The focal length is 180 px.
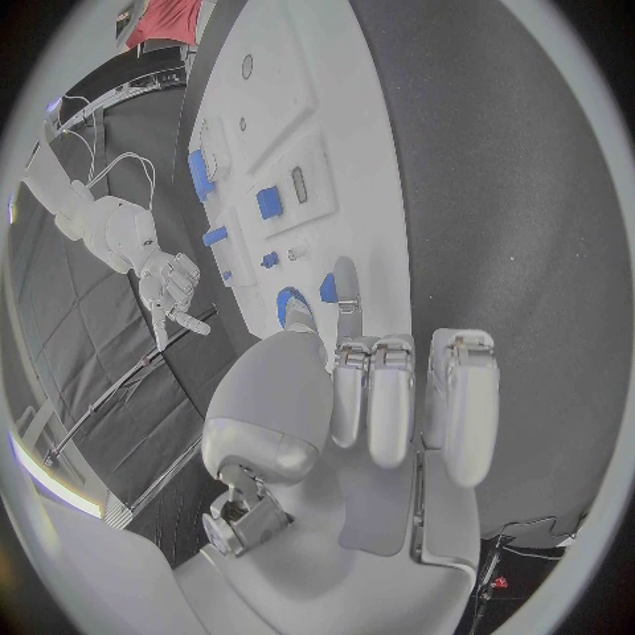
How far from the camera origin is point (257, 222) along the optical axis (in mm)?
194

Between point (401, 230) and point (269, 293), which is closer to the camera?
point (401, 230)

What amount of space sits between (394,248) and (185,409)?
134.4 centimetres

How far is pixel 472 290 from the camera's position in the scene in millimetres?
90

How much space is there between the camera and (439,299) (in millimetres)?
109

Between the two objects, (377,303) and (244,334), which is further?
(244,334)

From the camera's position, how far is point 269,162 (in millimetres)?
150

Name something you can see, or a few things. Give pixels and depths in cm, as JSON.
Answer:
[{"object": "board", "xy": [384, 173], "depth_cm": 9.5}]

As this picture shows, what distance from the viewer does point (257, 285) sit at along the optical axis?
28.3cm

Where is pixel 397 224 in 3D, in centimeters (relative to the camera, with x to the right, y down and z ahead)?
(5.1, -5.0, 10.5)

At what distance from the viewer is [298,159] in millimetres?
121

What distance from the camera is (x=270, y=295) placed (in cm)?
26.7

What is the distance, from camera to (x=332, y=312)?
18.8 centimetres

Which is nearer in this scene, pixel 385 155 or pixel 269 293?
pixel 385 155

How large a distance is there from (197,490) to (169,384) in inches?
21.52

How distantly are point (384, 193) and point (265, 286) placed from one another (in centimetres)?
20.9

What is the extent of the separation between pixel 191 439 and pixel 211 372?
41.8 centimetres

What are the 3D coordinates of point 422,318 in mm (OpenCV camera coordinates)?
(79, -1, 124)
